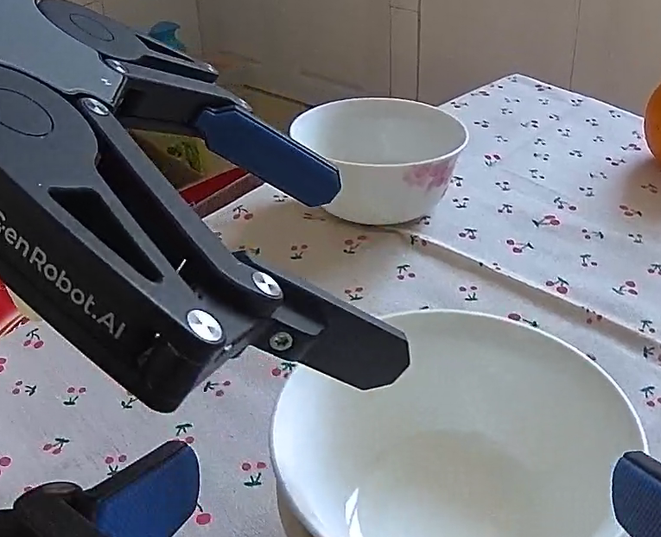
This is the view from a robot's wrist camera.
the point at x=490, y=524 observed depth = 18.8 cm.
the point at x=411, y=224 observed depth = 40.1 cm.
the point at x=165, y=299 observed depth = 10.9 cm.
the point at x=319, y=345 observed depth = 15.2 cm.
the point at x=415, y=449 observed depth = 20.7 cm.
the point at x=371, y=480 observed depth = 19.8 cm.
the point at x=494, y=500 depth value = 19.3 cm.
